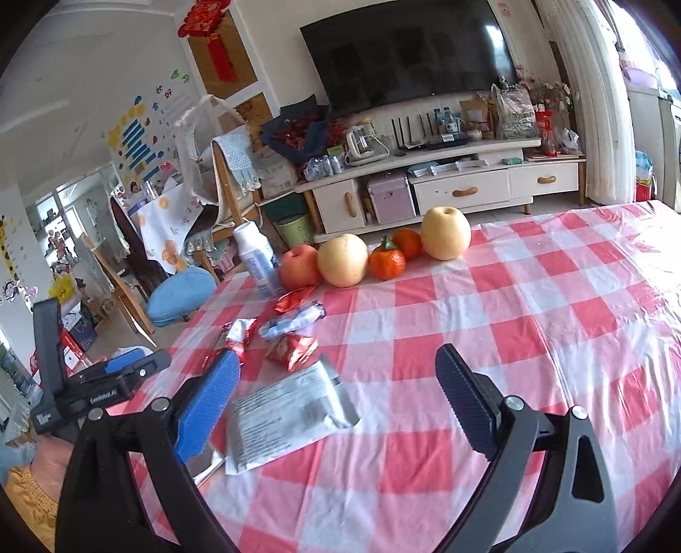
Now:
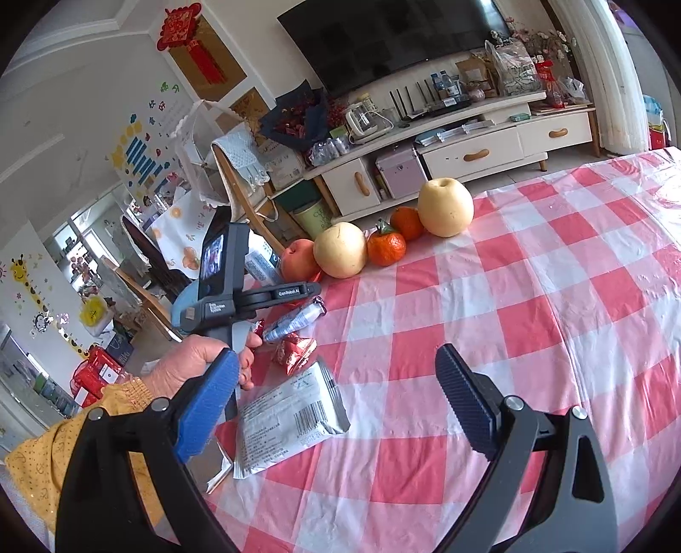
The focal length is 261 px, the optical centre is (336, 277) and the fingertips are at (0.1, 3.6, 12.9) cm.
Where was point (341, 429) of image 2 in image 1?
[349, 423]
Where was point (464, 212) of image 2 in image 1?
[462, 239]
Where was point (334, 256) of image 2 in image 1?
[339, 263]
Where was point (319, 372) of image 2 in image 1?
[323, 369]
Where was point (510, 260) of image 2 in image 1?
[501, 284]
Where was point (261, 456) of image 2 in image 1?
[260, 450]
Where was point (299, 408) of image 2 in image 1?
[304, 402]
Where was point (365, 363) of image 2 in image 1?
[368, 364]
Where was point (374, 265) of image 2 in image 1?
[373, 278]
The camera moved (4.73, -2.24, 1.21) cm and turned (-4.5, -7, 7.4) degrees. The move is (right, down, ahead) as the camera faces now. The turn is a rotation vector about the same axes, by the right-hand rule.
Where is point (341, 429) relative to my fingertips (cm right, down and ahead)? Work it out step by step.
Same point in image 1: (349, 423)
Lens distortion: large, but it has little effect on this depth
Without the rotation = (349, 423) rotated by (4.5, 7, -7.4) degrees = (397, 395)
Disparity in x = 397 − 341 = 56 px
Pixels from centre = 397 − 336 = 61 px
Depth = (focal length × move right − pixels from centre × move ahead) / disparity = (261 × 4.73 − 61 × 1.21) / 56 = (1234.53 − 73.81) / 56 = 1160.72 / 56 = 20.7 cm
Right of the camera ≈ 0.4 cm
Down from the camera ≈ 13.8 cm
Offset = (right, down, depth) − fingertips = (0.4, 13.8, 20.7) − (0.1, 3.6, 12.9) = (0.3, 10.2, 7.8) cm
Would the fingertips close on that exact spot? no
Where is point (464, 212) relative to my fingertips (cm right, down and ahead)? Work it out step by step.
Same point in image 1: (462, 239)
Lens distortion: large, but it has little effect on this depth
Without the rotation = (462, 239) rotated by (4.5, 7, -7.4) degrees = (499, 195)
Disparity in x = 499 − 464 = 35 px
Pixels from centre = 499 − 336 = 163 px
Depth = (focal length × move right − pixels from centre × move ahead) / disparity = (261 × 4.73 − 163 × 1.21) / 35 = (1234.53 − 197.23) / 35 = 1037.3 / 35 = 29.6 cm
Right of the camera ≈ 16.2 cm
Down from the camera ≈ -8.3 cm
Offset = (right, down, depth) − fingertips = (16.2, -8.3, 29.6) − (0.1, 3.6, 12.9) = (16.1, -11.9, 16.7) cm
Would the fingertips close on that exact spot? no
